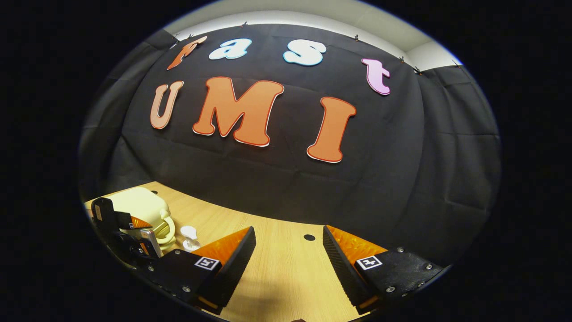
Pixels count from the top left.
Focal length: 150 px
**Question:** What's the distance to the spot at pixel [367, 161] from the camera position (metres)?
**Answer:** 0.537 metres.

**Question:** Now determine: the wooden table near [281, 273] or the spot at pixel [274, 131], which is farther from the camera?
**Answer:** The spot at pixel [274, 131].

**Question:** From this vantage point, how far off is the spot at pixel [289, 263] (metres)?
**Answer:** 0.349 metres.

